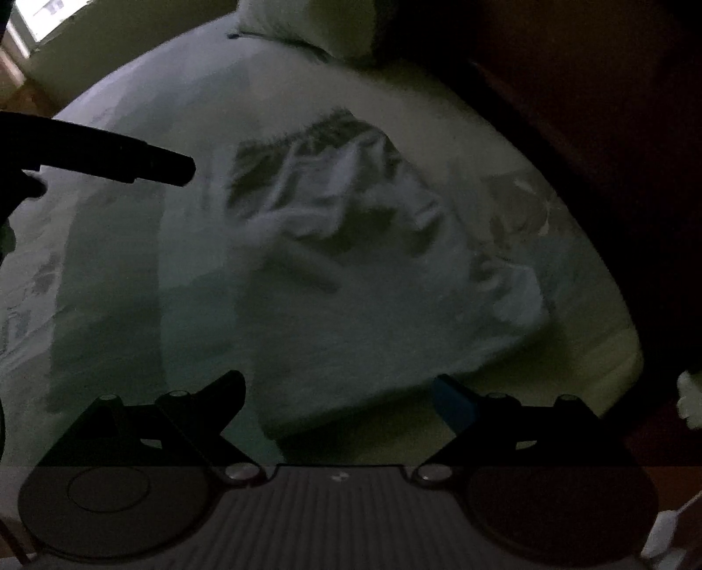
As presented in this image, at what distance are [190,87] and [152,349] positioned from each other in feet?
1.904

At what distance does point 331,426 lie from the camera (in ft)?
0.808

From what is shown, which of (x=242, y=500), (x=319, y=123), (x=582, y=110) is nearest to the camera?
(x=242, y=500)

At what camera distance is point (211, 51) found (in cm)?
62.7

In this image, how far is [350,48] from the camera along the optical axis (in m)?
0.436

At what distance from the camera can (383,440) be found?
0.236 m

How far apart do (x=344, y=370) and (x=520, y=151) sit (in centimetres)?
34.9

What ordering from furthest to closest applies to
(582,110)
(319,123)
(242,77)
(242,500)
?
(242,77), (319,123), (582,110), (242,500)

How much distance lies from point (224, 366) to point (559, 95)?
0.447 metres

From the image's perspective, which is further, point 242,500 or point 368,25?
point 368,25

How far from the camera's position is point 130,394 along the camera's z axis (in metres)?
0.277

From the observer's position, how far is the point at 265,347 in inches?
10.76

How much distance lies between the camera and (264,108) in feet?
1.424

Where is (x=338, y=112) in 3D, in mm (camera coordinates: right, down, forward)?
(-8, -222, 334)

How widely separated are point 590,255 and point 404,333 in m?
0.226

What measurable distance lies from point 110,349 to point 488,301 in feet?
1.291

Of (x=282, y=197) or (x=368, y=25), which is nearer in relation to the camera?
(x=282, y=197)

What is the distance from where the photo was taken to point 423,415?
239 mm

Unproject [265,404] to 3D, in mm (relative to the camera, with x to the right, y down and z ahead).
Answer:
(-65, 83, 254)

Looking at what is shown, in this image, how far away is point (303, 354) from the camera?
26.6 cm

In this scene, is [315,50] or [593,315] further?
[315,50]

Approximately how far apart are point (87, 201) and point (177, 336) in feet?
1.282

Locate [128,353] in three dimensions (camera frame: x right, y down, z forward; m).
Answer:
(-0.236, 0.055, 0.297)
